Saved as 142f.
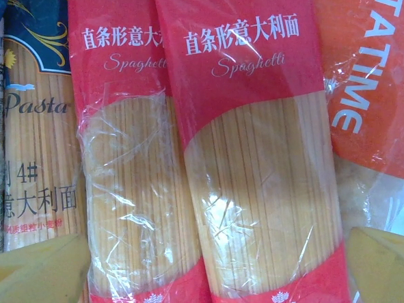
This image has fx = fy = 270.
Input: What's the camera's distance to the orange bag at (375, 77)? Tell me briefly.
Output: Somewhere near 150 mm.
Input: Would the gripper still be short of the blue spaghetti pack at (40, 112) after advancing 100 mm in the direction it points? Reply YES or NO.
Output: NO
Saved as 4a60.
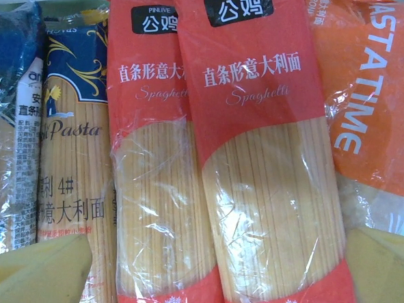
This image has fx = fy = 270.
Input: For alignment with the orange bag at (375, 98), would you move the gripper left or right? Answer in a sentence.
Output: The answer is right.
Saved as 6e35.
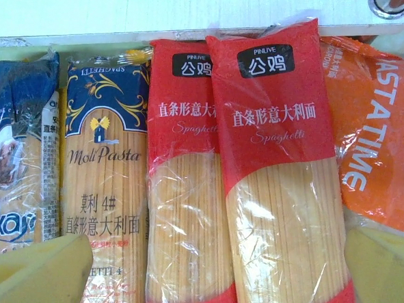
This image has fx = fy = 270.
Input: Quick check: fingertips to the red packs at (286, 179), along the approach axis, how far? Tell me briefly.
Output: About 92 mm.
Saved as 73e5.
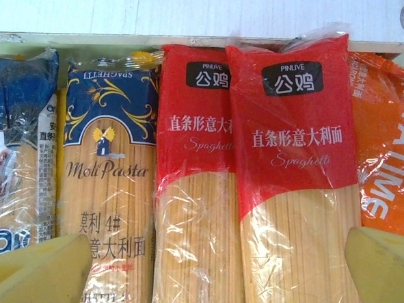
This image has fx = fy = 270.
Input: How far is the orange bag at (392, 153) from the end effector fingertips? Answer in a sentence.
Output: That's about 159 mm.
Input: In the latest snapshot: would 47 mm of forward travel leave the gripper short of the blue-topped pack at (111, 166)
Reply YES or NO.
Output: YES
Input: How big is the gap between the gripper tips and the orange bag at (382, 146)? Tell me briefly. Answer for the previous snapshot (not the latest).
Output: 162 mm, roughly.
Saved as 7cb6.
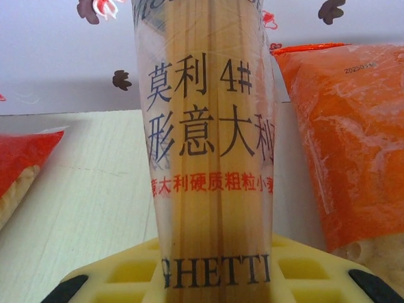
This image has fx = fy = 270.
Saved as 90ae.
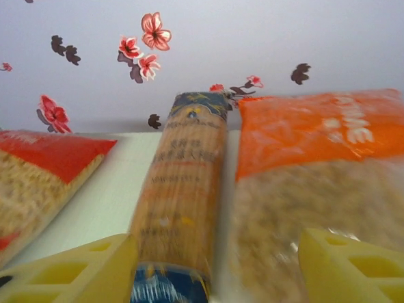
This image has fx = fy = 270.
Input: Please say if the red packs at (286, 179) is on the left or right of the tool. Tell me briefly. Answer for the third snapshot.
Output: Should be right.
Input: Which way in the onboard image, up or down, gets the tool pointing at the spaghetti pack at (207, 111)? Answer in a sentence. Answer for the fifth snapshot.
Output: Nudge it up.
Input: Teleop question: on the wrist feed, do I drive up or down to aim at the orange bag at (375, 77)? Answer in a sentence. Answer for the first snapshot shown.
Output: Go up to aim at the orange bag at (375, 77).
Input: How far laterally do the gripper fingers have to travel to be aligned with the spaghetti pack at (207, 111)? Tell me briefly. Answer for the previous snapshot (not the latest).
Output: Roughly 3 mm to the left.
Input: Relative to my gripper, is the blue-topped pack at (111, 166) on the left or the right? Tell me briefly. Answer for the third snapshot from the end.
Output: Looks like left.
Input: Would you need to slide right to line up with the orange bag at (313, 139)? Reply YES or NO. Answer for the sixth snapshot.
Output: YES
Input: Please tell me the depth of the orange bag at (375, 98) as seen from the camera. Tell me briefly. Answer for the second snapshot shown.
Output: Roughly 168 mm.
